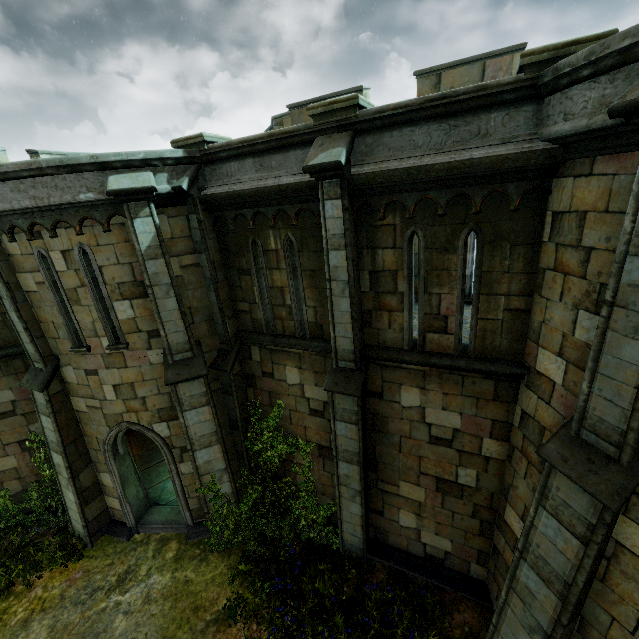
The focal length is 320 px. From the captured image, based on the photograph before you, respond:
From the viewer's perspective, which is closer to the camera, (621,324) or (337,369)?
(621,324)

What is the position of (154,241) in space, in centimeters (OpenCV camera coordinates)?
(-367, -174, 710)

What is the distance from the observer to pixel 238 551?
908 cm

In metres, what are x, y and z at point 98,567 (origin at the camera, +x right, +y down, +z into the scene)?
(-6.34, 7.12, 9.16)

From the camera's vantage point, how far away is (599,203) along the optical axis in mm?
4023

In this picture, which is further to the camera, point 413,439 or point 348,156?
point 413,439

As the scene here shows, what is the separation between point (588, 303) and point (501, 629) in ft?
20.3

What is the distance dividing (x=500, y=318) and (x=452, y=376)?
1.52 m

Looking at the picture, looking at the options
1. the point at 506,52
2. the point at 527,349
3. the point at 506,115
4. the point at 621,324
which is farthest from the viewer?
the point at 506,52

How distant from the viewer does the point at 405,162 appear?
17.4ft

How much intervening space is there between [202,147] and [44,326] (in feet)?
20.1

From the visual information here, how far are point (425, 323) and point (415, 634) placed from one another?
6654 millimetres

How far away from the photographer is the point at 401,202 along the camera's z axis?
18.8 ft

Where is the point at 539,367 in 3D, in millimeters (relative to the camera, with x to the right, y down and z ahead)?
(3760, 827, 5457)

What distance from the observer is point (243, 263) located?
7.90 m

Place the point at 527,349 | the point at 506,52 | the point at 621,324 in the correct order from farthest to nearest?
the point at 506,52 → the point at 527,349 → the point at 621,324

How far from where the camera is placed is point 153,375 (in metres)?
8.37

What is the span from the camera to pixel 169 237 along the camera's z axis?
24.5 ft

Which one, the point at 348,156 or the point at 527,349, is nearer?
the point at 348,156

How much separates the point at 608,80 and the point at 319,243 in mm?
4664

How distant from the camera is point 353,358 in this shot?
6988mm

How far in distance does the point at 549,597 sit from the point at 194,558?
28.4 ft

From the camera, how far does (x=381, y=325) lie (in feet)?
22.6
